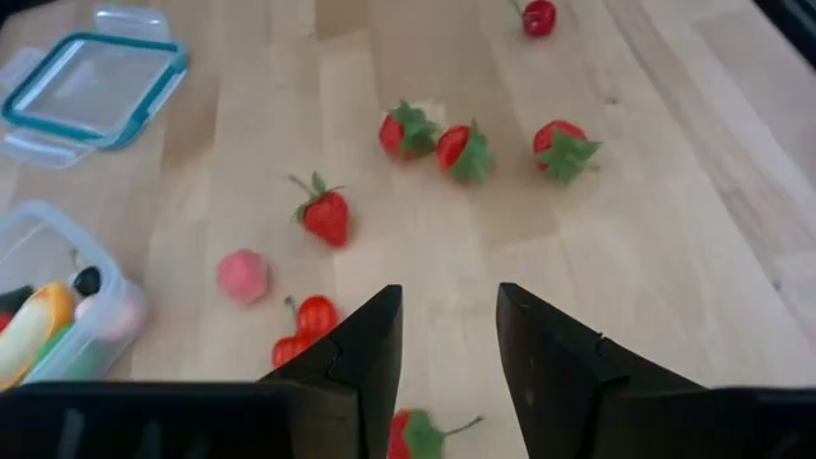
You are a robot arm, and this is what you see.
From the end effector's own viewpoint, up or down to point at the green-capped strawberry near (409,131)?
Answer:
Up
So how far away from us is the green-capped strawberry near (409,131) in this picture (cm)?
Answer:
26.7 centimeters
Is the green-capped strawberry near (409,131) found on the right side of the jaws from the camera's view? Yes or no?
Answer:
No
